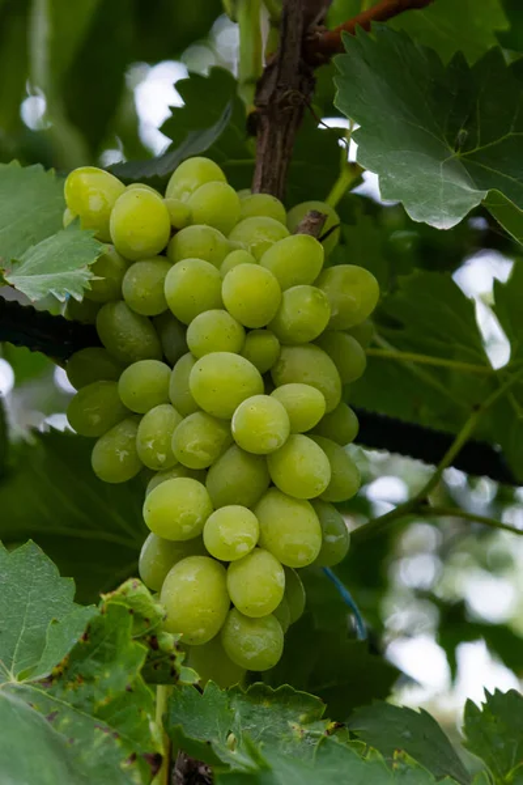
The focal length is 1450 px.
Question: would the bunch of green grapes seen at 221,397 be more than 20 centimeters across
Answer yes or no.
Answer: no

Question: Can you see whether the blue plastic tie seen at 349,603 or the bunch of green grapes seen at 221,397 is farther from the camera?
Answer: the blue plastic tie

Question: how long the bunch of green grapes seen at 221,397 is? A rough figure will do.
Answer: approx. 18 centimeters

